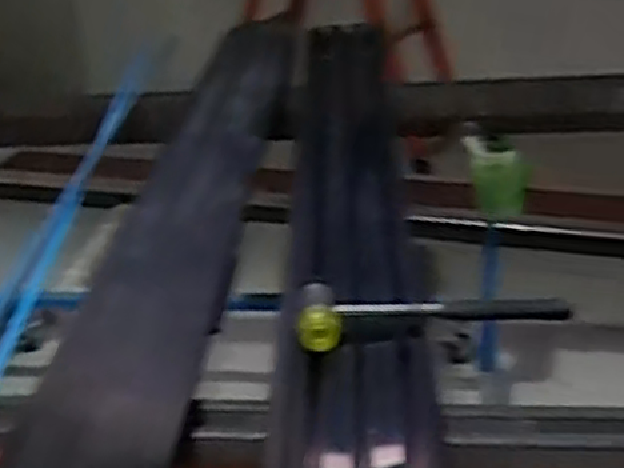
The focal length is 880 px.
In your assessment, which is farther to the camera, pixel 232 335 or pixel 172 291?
pixel 232 335

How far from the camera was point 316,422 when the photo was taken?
91.7cm

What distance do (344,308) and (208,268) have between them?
0.827 ft

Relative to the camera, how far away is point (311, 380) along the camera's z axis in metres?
0.939

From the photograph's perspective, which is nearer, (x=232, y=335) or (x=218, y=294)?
(x=218, y=294)

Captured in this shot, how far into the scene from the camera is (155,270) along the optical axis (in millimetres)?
1131

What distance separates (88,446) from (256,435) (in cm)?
17.2

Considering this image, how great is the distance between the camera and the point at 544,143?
1947 millimetres

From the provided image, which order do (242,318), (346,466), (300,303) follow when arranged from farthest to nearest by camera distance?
(242,318)
(300,303)
(346,466)

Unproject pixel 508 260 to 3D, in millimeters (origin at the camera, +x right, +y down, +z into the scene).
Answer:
(627, 86, 2861)

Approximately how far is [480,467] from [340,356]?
0.650ft

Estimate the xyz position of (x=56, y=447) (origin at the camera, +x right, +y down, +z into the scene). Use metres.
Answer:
(-0.251, 0.210, 0.847)

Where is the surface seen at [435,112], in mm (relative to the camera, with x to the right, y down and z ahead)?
(263, -260, 1913)

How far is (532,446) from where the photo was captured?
2.879ft

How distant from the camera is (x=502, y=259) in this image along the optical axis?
9.488 feet

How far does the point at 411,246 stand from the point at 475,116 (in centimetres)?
111.9

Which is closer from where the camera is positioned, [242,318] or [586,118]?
[586,118]

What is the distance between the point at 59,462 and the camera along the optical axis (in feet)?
2.745

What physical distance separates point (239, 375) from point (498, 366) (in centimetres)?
70.4

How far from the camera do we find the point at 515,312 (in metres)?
0.987

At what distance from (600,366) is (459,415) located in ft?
5.571

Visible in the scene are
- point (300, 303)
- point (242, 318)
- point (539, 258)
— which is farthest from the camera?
point (539, 258)

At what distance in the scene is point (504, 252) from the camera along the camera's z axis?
291.9cm
